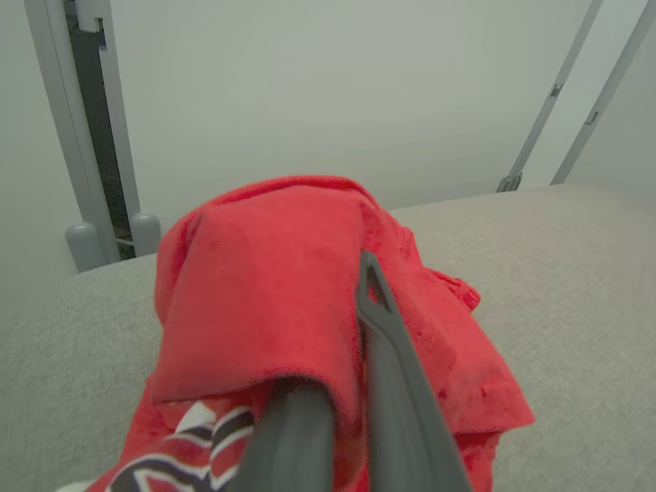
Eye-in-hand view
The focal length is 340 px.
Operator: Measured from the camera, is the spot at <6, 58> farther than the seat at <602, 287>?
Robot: Yes.
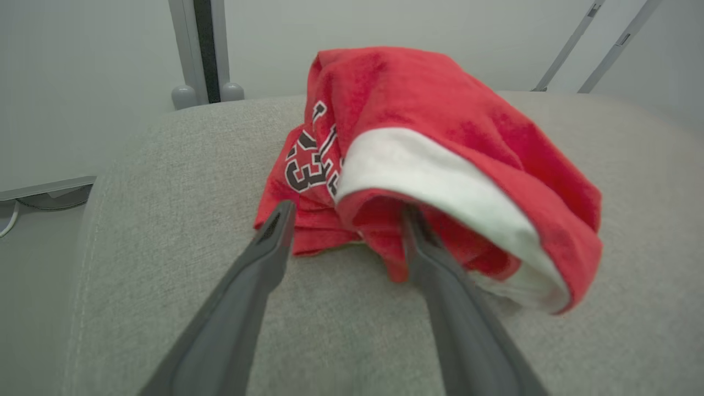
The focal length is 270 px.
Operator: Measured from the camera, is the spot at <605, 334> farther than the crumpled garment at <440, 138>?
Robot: Yes.
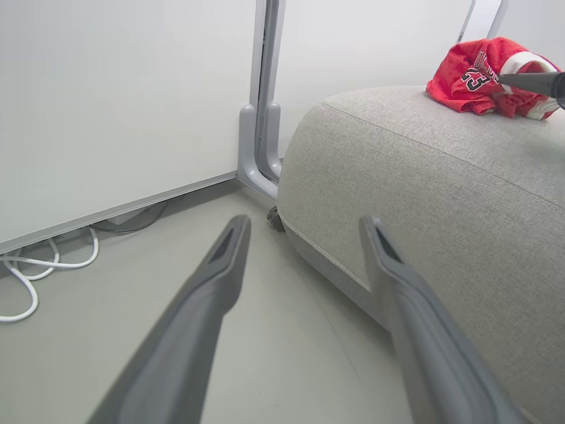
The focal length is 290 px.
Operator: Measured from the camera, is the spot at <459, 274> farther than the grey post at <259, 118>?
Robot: No.
